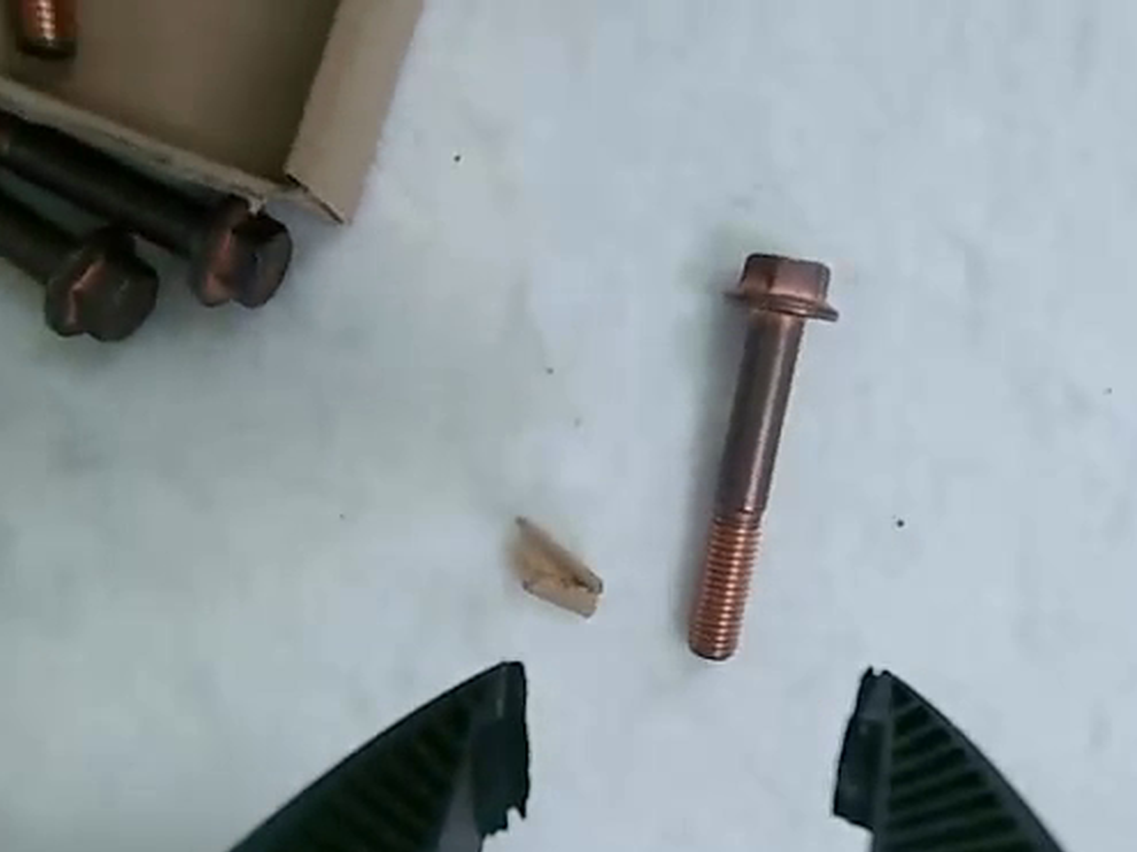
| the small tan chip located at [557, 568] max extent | 2.1 cm |
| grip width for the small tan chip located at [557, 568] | 1.1 cm |
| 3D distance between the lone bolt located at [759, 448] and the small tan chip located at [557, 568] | 4.5 cm |
